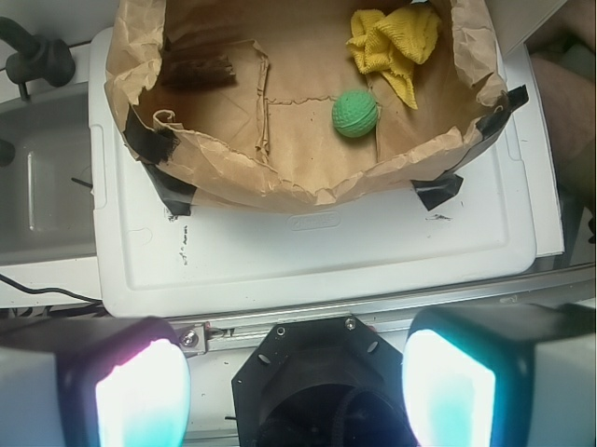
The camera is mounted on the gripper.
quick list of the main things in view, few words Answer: brown paper, ball, yellow cloth, black tape, white lid, sink, gripper
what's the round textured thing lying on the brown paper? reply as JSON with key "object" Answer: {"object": "green ball"}
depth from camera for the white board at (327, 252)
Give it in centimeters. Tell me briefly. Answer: The depth of the white board at (327, 252) is 28.4cm.
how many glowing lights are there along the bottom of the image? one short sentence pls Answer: There are two glowing lights.
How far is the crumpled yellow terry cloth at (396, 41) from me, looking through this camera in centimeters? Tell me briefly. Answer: The crumpled yellow terry cloth at (396, 41) is at a depth of 25.1cm.
